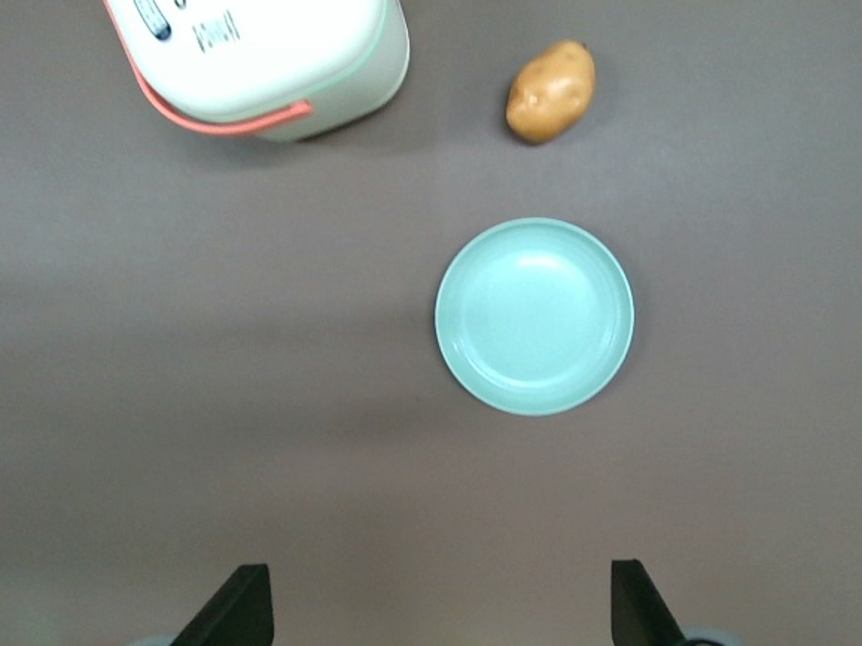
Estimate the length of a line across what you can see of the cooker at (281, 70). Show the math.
Actual span ≈ 21.3 cm
Edge pixels: (133, 70), (407, 70)
Span in the image = 407 - 133 = 274 px
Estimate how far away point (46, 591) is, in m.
0.701
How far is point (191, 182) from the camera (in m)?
0.586
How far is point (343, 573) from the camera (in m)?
0.670
